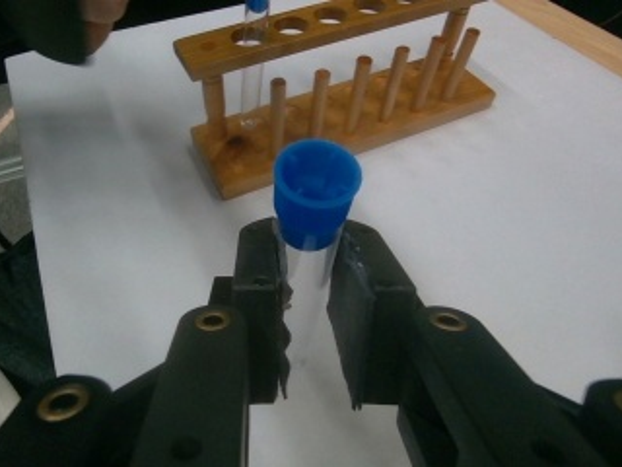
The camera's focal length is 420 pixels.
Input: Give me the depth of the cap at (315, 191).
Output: In camera coordinates, the cap at (315, 191) has a depth of 2.8 in.
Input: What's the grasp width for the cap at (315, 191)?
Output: From the image, the width of the cap at (315, 191) is estimated at 0.5 in.
